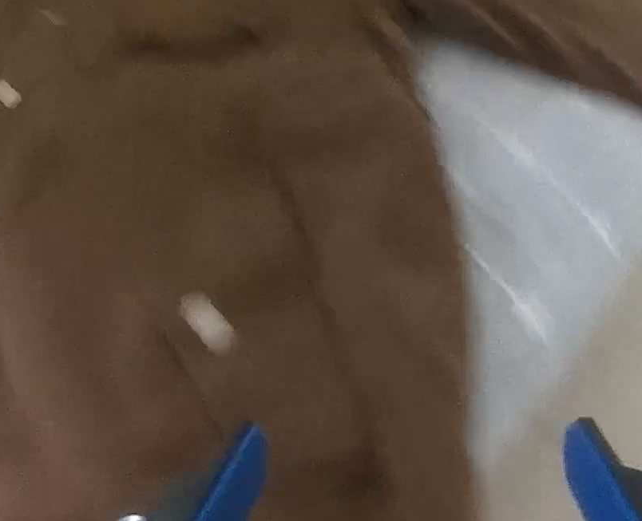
> Find which of point (634, 408) and point (142, 175) lies farther from the camera.
Point (634, 408).
> Now find how far point (520, 240) is from point (634, 408).
64.5 cm.
> Which sits further from the lens, point (208, 395) or point (520, 240)?
Point (520, 240).
> How far is point (89, 317) from me, looking through this camera?
23.1 cm.
> So which is further, point (496, 384) or point (620, 48)?
Point (620, 48).
